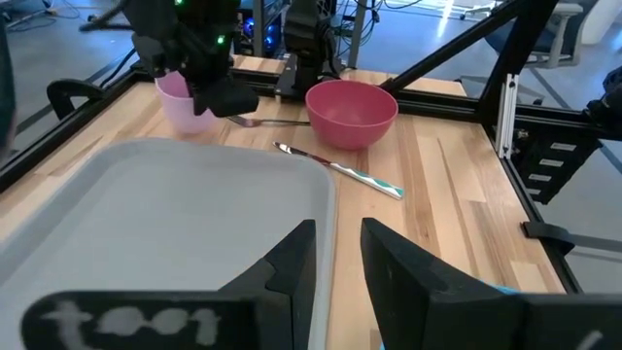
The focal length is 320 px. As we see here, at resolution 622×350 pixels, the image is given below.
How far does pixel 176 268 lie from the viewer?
1.160 feet

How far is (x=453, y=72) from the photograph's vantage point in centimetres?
277.8

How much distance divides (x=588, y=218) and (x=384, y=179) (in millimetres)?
1873

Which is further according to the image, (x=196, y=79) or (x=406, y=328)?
(x=196, y=79)

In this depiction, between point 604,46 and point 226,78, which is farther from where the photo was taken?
point 604,46

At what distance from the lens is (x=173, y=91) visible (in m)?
0.513

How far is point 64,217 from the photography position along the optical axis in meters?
0.393

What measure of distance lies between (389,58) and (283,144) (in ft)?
9.364

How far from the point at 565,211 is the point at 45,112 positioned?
10.608 ft

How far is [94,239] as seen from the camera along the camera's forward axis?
0.373 metres

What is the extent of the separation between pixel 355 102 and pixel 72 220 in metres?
0.470

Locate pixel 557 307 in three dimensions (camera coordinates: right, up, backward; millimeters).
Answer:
(28, -15, -36)

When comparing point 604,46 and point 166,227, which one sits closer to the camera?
point 166,227

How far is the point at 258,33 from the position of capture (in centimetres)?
198.0

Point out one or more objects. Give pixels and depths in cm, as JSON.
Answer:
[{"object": "pale pink cup", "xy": [183, 105], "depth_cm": 47.1}]

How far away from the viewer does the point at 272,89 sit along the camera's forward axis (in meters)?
0.660

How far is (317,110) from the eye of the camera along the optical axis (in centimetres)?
56.6

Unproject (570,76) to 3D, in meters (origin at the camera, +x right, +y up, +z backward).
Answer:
(2.526, 1.000, -3.050)
